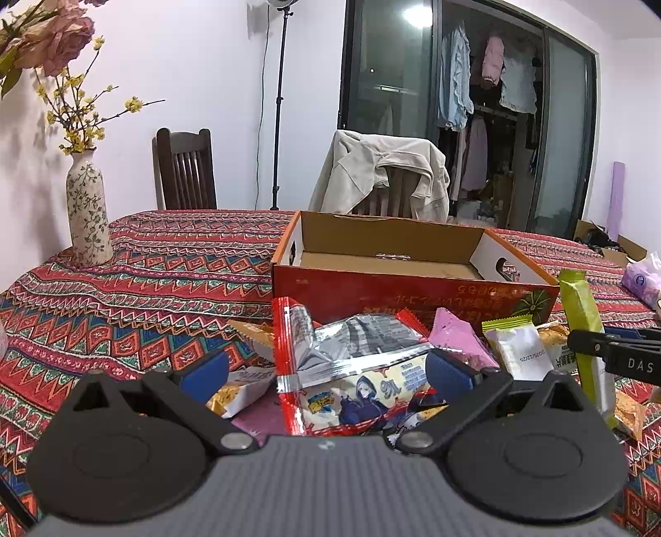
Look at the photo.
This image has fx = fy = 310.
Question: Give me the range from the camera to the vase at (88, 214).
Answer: 37.6 centimetres

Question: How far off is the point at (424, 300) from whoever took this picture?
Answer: 29.5 centimetres

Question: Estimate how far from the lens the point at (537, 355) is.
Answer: 21.3 centimetres

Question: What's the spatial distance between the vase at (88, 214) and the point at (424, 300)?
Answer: 49.8 centimetres

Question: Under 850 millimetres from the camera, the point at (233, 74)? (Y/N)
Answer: N

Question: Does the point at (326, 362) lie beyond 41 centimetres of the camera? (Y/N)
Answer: N

